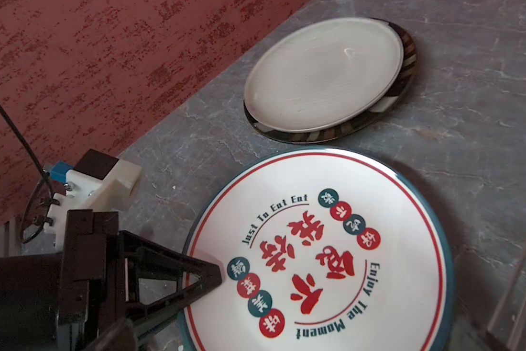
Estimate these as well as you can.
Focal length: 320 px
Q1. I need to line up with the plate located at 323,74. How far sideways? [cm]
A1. right by 5.2 cm

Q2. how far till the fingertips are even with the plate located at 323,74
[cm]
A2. 36.2 cm

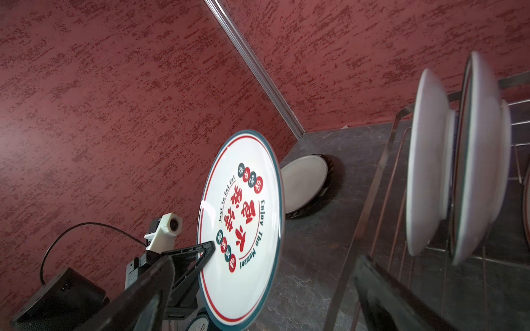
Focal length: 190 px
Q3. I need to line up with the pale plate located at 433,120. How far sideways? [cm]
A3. right by 15.0 cm

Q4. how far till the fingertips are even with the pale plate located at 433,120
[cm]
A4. 9.5 cm

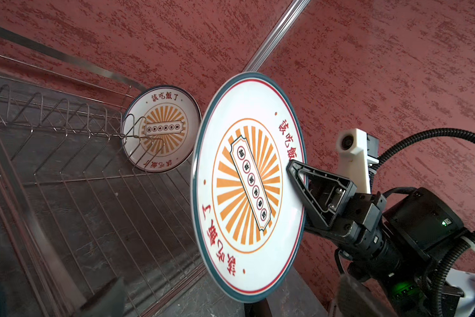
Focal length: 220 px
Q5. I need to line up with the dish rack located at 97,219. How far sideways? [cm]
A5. left by 19.5 cm

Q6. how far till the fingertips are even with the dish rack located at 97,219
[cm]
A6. 19.2 cm

